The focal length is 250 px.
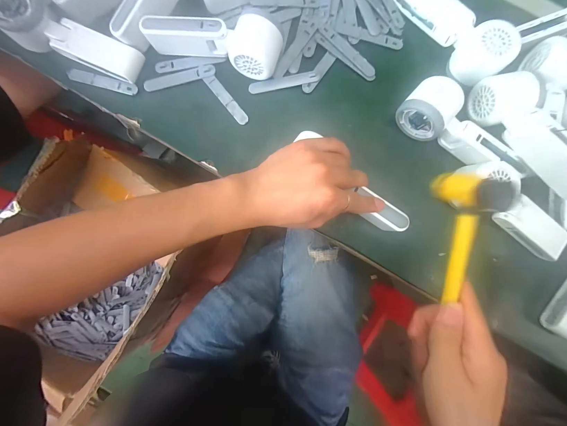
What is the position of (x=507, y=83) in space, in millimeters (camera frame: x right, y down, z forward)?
(265, -153, 296)

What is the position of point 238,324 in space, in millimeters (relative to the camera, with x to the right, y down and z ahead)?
(-76, 186, 419)

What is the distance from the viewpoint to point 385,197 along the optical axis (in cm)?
38.1

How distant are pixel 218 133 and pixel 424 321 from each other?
12.77 inches

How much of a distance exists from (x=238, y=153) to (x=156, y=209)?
0.441 ft

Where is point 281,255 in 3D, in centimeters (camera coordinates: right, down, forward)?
(-0.4, 8.4, 49.2)

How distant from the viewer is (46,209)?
1.643 ft

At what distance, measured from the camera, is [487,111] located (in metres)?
0.308

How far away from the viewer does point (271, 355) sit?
1.368ft

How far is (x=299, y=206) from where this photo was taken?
240mm

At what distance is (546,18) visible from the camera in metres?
0.305

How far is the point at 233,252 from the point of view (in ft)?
2.963

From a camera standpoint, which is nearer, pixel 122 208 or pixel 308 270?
pixel 122 208

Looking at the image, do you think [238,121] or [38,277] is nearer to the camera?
[38,277]

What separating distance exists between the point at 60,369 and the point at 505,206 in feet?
2.965

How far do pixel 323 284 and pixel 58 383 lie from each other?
67.4 centimetres

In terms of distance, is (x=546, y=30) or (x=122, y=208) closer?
(x=122, y=208)

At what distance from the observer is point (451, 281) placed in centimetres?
23.0

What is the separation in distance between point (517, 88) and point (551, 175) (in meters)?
0.107

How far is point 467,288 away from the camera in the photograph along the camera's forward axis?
0.757 feet

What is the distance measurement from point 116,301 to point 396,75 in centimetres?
76.3
